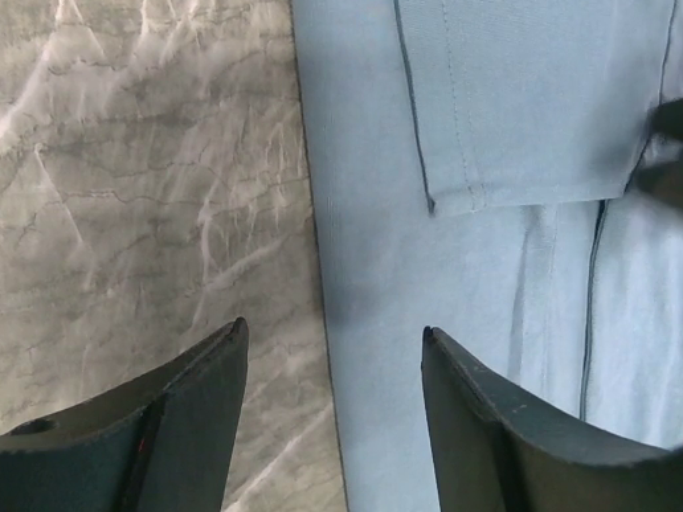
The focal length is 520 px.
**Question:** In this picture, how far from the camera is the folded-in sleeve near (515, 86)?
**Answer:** 21.2 centimetres

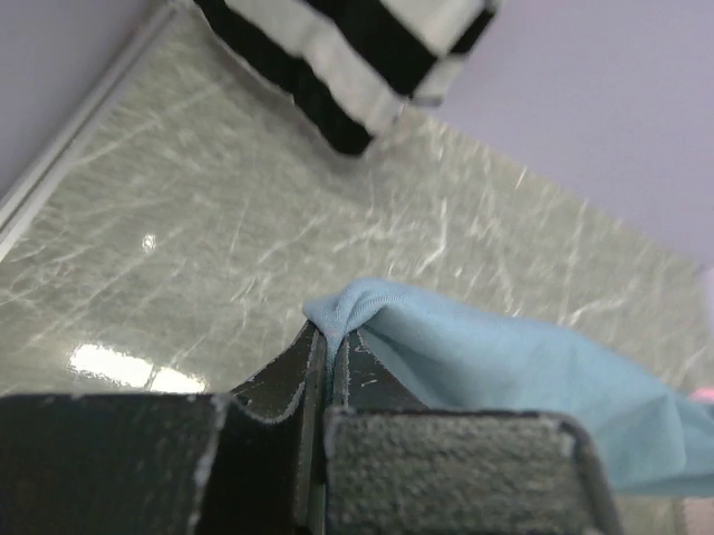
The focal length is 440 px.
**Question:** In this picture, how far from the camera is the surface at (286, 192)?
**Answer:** 57.5 centimetres

